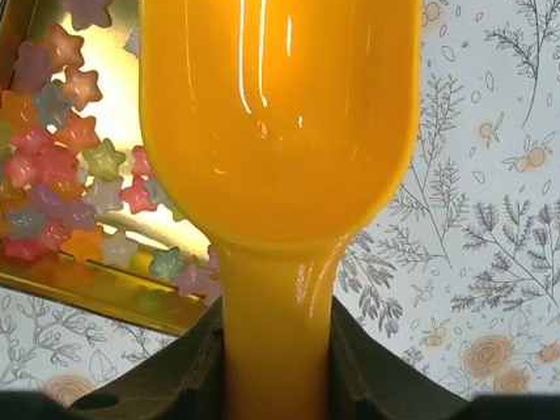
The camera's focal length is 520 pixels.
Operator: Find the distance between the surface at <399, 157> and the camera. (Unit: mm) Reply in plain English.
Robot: Along the camera's viewing axis, the surface at <399, 157> is 96 mm out.
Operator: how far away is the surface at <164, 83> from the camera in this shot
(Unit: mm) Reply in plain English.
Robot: The distance from the camera to the surface at <164, 83> is 97 mm.
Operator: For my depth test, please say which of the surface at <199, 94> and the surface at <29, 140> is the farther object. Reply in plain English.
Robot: From the camera's viewpoint, the farther of the surface at <199, 94> and the surface at <29, 140> is the surface at <29, 140>.
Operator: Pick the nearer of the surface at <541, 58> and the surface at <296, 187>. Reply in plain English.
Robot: Between the surface at <296, 187> and the surface at <541, 58>, the nearer to the camera turns out to be the surface at <296, 187>.
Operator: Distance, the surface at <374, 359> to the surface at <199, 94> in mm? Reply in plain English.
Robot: In the real scene, the surface at <374, 359> and the surface at <199, 94> are separated by 59 mm, point to point.
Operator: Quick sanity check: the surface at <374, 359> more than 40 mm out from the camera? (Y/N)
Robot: Y
